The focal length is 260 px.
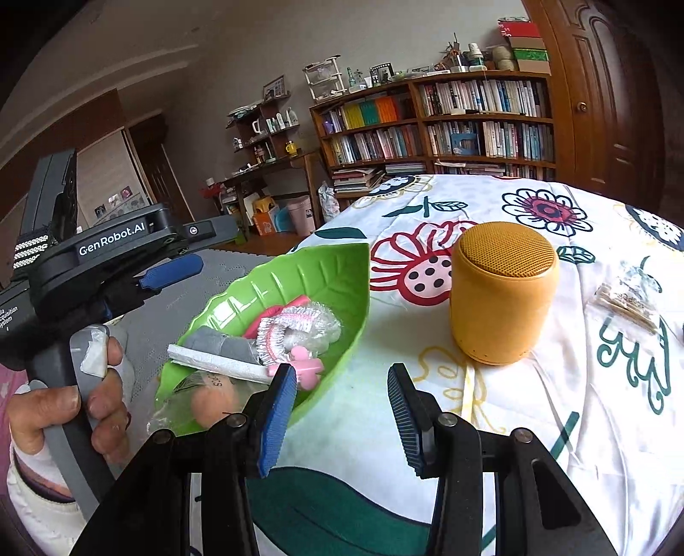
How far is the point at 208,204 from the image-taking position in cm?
354.9

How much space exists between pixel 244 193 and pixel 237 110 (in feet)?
3.133

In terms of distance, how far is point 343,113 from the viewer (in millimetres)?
1539

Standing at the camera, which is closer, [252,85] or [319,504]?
[319,504]

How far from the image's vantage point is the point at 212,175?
9.945 feet

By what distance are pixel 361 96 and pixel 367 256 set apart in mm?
1742

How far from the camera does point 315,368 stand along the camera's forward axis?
0.180 m

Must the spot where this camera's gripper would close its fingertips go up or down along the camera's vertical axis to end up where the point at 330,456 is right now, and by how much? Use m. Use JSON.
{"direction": "down", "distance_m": 0.064}

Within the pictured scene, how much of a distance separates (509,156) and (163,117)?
16.527 feet

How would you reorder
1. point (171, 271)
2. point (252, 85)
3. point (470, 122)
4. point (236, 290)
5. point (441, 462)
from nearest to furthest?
point (441, 462), point (171, 271), point (236, 290), point (470, 122), point (252, 85)

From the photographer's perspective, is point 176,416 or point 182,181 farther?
point 182,181

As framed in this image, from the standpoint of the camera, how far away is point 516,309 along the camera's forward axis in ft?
0.390

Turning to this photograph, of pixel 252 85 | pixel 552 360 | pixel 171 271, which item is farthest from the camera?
pixel 252 85

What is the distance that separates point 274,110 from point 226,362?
249.1cm

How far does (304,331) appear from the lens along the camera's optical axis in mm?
202

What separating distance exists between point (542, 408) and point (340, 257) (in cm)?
22.8

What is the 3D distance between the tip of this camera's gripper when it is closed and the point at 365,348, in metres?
0.084

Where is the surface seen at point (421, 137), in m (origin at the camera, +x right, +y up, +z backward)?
(0.470, 0.995, -1.322)

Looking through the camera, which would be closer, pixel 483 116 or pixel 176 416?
pixel 176 416

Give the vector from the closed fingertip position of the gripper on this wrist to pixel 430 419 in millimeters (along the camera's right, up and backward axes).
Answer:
(26, 0, 56)

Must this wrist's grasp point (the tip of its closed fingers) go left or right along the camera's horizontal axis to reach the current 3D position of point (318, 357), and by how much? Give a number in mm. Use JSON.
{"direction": "left", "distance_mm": 21}

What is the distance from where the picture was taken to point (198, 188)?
11.420 ft

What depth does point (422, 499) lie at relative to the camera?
0.114 meters

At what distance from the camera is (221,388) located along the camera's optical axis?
0.165 meters

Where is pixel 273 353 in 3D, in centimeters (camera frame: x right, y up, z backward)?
(-5.5, -4.0, -19.7)

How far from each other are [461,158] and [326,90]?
1071mm

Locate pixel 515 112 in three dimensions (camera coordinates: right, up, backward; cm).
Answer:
(91.6, 101.0, -90.8)
